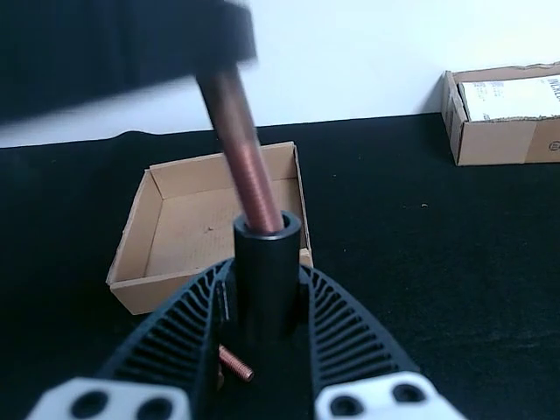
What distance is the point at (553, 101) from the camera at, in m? Roughly 0.392 m
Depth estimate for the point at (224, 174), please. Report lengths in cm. Roughly 40.7 cm
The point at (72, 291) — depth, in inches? Roughly 14.0 in
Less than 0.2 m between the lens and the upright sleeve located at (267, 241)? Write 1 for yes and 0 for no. 1
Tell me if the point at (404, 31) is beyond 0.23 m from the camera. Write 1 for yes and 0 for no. 1
